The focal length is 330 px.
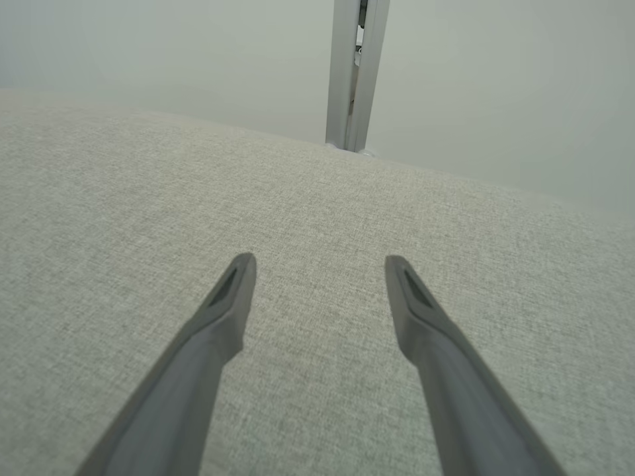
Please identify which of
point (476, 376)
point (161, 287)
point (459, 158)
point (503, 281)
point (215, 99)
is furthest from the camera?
point (215, 99)

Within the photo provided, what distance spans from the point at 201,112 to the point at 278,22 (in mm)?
238

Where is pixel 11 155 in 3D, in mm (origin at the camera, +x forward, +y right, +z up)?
(239, -238, 65)

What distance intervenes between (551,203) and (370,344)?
21.0 centimetres

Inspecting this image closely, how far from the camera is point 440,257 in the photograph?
7.07 inches

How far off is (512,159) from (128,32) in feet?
2.381

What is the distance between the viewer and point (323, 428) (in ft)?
0.359

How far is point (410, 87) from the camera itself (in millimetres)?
510

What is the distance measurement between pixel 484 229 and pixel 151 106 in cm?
71.2

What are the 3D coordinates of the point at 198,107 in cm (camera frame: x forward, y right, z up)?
(64.8, -23.9, 26.4)

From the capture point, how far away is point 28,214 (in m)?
0.183

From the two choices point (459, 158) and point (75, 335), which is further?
point (459, 158)

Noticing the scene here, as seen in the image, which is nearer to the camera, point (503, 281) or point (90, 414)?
point (90, 414)

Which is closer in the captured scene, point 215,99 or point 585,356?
point 585,356

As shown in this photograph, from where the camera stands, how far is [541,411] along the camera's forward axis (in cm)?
12.0

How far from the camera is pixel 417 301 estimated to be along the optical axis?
86 millimetres

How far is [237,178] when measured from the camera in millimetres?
230

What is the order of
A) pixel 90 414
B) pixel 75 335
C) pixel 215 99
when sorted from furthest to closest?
pixel 215 99
pixel 75 335
pixel 90 414

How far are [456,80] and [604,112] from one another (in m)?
0.203

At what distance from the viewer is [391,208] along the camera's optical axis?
0.708 ft

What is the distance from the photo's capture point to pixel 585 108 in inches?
17.73

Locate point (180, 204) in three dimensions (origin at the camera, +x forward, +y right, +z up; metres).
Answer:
(0.199, -0.085, 0.021)

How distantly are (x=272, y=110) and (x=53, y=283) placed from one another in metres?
0.526
